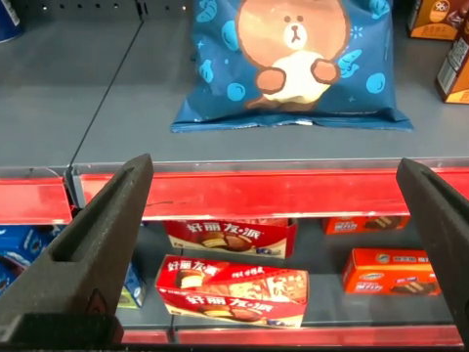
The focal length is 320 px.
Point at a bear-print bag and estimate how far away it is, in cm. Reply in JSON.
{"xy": [296, 54], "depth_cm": 21.7}
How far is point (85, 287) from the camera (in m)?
0.070
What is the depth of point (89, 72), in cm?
33.0
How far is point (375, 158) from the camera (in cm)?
24.3
